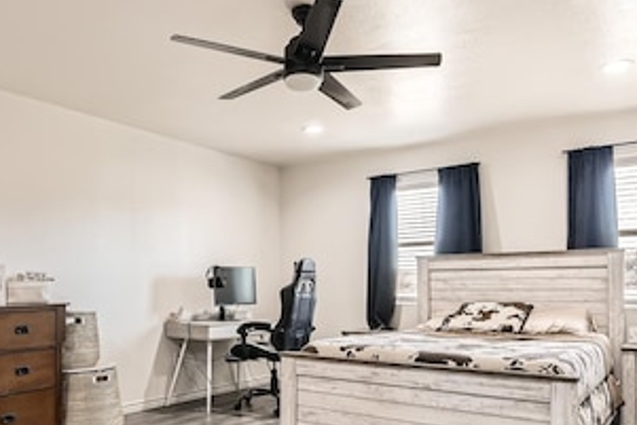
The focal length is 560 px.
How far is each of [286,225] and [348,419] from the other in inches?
141

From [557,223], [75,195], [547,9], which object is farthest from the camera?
[557,223]

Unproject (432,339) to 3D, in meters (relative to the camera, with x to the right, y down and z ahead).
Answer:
(0.79, 0.92, 4.05)

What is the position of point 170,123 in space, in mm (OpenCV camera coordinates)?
(-1313, -750, 4861)

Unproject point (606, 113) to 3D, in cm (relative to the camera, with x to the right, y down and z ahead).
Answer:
(226, -75, 502)

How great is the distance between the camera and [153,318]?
491 cm

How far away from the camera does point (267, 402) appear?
524 cm

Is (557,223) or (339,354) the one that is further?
(557,223)

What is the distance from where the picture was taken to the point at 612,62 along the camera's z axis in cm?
391

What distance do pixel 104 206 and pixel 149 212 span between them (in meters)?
0.48

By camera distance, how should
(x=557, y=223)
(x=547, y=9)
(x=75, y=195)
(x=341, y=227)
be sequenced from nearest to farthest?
(x=547, y=9), (x=75, y=195), (x=557, y=223), (x=341, y=227)

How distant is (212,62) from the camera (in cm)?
358

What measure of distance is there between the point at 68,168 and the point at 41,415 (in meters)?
1.94

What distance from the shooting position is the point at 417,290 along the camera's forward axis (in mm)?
5458

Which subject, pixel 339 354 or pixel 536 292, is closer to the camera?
pixel 339 354

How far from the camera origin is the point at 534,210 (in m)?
5.24

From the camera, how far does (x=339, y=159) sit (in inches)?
250

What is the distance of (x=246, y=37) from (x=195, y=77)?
0.71 meters

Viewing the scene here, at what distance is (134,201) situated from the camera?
4872mm

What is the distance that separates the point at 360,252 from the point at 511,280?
5.29ft

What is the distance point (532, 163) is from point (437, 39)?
89.4 inches

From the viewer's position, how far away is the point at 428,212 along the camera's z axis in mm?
5813

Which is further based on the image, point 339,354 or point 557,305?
point 557,305
